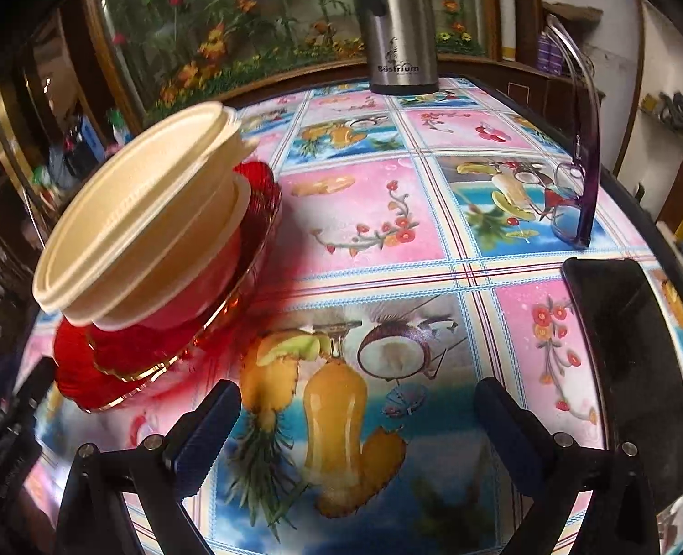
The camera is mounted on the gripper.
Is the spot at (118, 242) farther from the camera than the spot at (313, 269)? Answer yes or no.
No.
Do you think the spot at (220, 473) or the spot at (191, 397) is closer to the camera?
The spot at (220, 473).
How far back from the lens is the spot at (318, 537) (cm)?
Approx. 7.6 centimetres.
